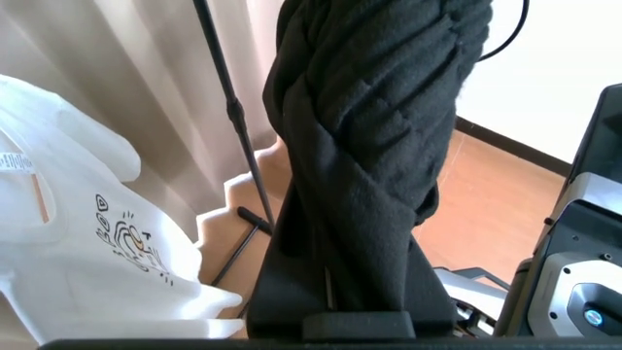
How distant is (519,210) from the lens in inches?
55.29

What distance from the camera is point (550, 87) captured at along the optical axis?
116.5 cm

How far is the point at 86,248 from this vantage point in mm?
443

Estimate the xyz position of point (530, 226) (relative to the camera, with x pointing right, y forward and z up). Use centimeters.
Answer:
(95.0, 136.2, -22.4)

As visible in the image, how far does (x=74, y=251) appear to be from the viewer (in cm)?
42.0

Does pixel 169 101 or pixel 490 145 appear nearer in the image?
pixel 169 101

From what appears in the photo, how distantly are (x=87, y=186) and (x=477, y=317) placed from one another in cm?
113.7

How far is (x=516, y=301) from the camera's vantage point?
1.501 ft

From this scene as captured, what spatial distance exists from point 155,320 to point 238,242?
0.796 m

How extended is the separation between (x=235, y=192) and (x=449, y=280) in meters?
0.939

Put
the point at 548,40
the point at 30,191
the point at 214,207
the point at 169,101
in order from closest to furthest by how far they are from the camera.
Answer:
1. the point at 30,191
2. the point at 169,101
3. the point at 548,40
4. the point at 214,207

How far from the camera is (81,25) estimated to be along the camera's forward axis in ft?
1.894

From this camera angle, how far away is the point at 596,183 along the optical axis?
0.432 meters

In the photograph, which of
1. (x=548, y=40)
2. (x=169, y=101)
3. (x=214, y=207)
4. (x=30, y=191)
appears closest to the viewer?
(x=30, y=191)

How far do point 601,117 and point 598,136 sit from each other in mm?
40

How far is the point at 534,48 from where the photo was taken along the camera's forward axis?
109.7 cm

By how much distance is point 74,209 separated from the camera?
1.455ft

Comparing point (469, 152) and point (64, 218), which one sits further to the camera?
point (469, 152)

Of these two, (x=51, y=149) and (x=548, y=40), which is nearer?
(x=51, y=149)

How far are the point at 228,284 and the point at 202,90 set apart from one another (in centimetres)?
74.2

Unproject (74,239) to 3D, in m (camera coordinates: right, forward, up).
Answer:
(-0.318, 0.428, -0.089)

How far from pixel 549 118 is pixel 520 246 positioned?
533 millimetres

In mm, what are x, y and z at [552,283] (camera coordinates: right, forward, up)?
(296, 384, -133)
